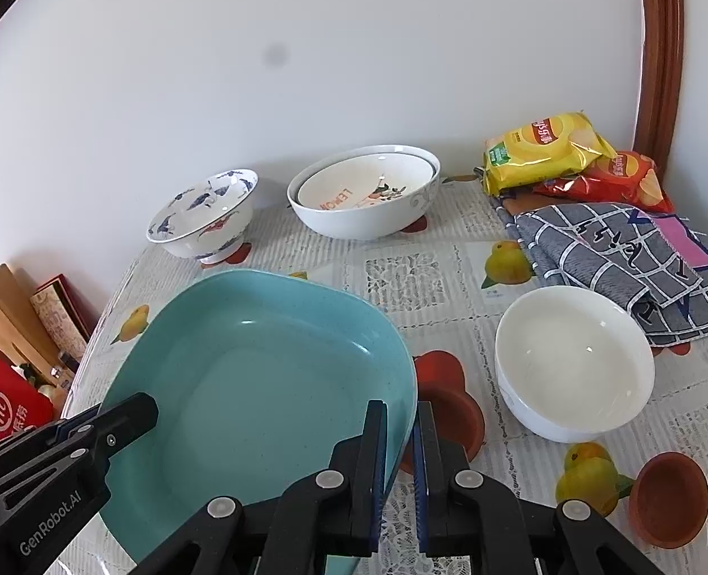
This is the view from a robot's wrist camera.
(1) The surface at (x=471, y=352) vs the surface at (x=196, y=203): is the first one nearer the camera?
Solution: yes
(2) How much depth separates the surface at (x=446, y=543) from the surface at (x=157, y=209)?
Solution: 511 mm
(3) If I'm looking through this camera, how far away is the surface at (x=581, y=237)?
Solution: 307 mm
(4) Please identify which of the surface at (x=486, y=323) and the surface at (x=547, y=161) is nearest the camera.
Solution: the surface at (x=486, y=323)
